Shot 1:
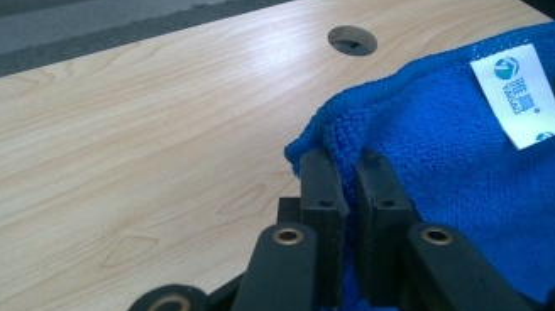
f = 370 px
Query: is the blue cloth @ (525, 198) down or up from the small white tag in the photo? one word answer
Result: down
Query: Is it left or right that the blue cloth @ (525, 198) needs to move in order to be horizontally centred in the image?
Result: left
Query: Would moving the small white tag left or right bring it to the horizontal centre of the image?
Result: left
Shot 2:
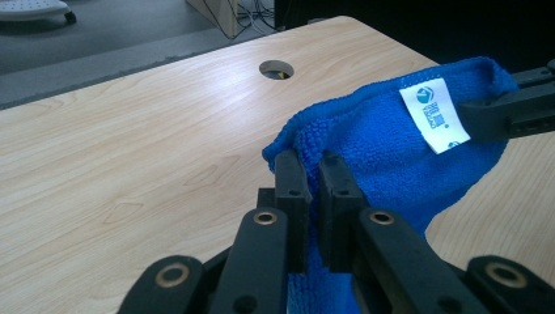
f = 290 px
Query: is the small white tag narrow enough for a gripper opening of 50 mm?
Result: yes
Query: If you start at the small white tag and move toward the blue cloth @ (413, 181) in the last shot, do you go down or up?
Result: down
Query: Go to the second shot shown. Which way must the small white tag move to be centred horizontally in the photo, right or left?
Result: left
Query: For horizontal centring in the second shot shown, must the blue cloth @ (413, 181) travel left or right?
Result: left
